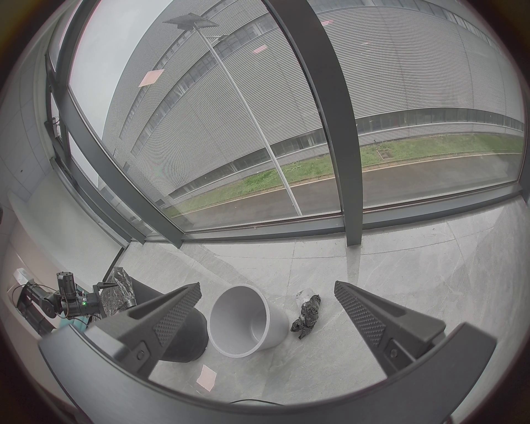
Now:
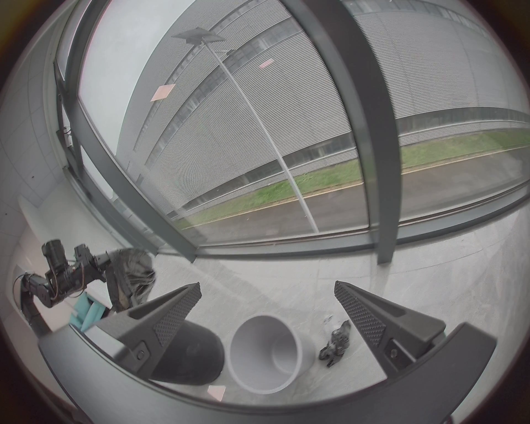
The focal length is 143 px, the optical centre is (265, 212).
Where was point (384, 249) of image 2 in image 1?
[351, 232]
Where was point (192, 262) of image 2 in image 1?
[179, 247]
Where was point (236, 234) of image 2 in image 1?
[220, 218]
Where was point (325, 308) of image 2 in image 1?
[298, 284]
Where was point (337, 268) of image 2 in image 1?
[311, 248]
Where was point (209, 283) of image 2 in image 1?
[195, 267]
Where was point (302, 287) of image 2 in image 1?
[278, 266]
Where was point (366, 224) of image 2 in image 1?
[339, 210]
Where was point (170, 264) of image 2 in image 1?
[157, 251]
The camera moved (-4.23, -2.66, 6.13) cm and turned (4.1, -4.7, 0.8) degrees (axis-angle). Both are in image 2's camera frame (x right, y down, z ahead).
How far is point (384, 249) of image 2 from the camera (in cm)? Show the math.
Match in image 1: (351, 232)
Lens distortion: too large to triangulate
Depth ≈ 42.4 cm
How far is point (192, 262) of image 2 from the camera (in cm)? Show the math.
Match in image 1: (179, 247)
Lens distortion: too large to triangulate
Depth ≈ 118.8 cm
